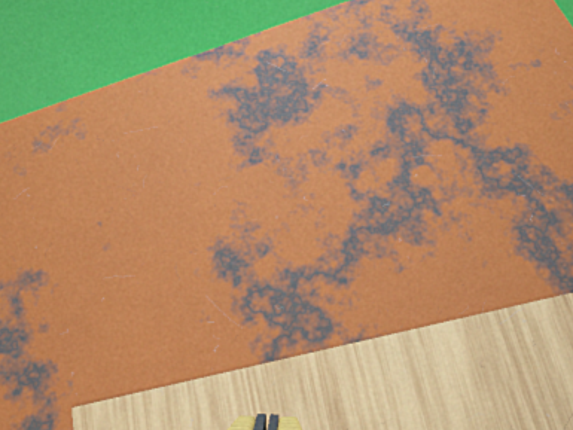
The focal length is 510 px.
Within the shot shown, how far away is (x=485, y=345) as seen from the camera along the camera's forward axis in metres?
0.36

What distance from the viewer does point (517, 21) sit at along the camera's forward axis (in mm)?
472

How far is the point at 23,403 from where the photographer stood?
378mm

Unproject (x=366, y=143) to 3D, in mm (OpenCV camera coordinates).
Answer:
(69, -60, 437)

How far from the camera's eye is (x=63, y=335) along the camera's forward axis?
39.5cm

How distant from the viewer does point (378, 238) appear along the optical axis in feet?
1.32

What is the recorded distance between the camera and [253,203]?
0.42m

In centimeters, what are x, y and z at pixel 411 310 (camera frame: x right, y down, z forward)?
(9.6, 7.3, 38.0)

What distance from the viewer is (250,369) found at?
0.37 m

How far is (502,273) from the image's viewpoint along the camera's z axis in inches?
15.18

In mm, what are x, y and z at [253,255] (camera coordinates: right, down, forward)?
(-26, 33, 407)

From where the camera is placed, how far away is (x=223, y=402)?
14.33 inches
